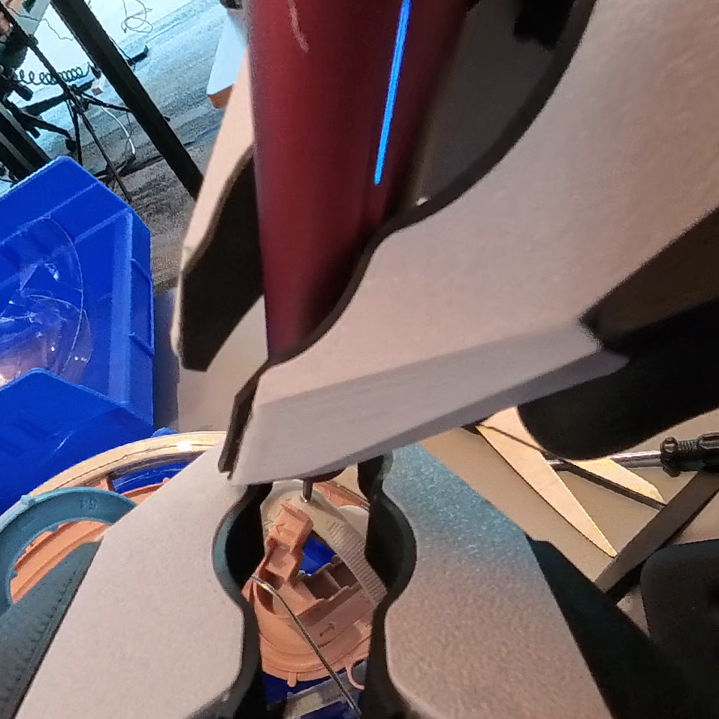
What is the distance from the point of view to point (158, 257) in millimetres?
2491

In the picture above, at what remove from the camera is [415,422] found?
7.5 centimetres

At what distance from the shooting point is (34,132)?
3584mm

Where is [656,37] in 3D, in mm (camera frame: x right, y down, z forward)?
(23, -24, 58)

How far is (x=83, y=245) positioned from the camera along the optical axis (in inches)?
19.18

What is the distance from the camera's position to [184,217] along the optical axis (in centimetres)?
256.8

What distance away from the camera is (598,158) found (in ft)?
0.19

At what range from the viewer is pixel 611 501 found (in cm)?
26.1

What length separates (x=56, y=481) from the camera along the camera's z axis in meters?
0.21

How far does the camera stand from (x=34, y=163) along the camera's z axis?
9.816ft
